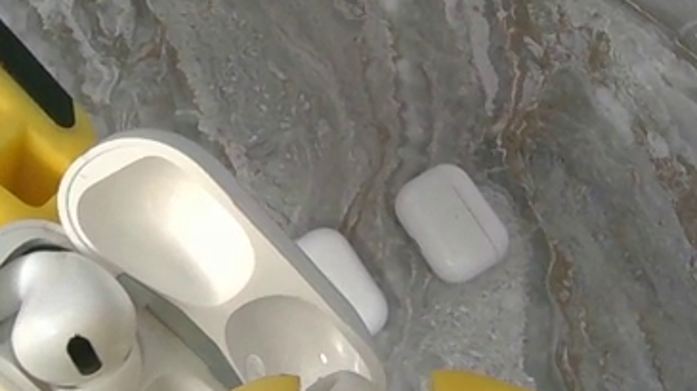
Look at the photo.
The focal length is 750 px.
[request] If something struck the white charging case at (235, 308) on its right as seen in the photo, would the white charging case at (235, 308) move toward the edge or the middle of the frame?
1) the edge 2) the middle
[reply] 1
[request] Should a planner that only sees the right half of the picture be able to grasp the white charging case at (235, 308)?
1) no 2) yes
[reply] 1
